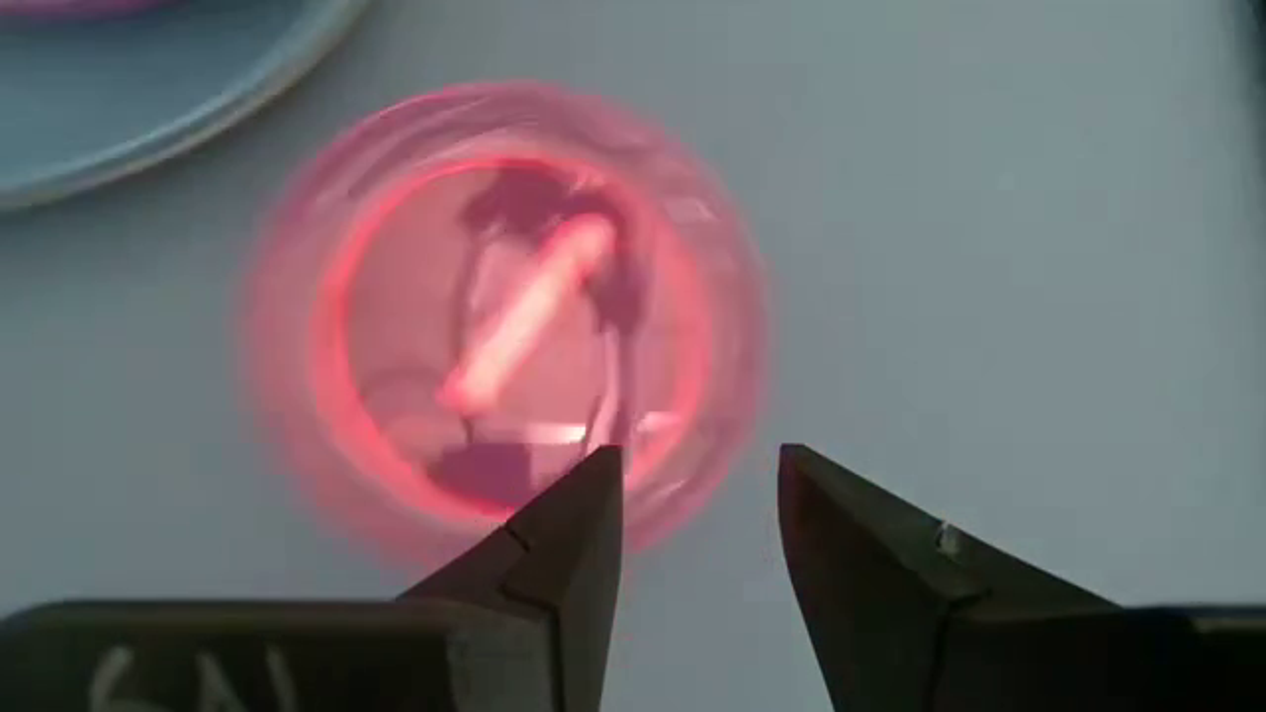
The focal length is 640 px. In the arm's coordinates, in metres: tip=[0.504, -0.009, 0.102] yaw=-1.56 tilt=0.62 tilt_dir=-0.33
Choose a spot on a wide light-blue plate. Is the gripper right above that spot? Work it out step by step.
Wide light-blue plate: pixel (125, 88)
Going straight down, the gripper lands at: (602, 481)
Offset right in the picture ~ -0.135 m
Offset up in the picture ~ 0.101 m
Picture right, in the arm's axes = (cos(yaw), sin(yaw)) = (cos(-1.56), sin(-1.56)) = (0.011, -1.000)
Picture up, in the arm's axes = (-sin(yaw), cos(yaw)) = (1.000, 0.011)
Move = offset right * picture right + offset up * picture up = -0.135 * (0.011, -1.000) + 0.101 * (1.000, 0.011) = (0.100, 0.136) m
Target = tip + move = (0.504, -0.009) + (0.100, 0.136) = (0.604, 0.127) m
Distance to move = sqrt(0.100**2 + 0.136**2) = 0.169 m
Lined up (within 0.02 m)? 0.169 >= 0.02, so no
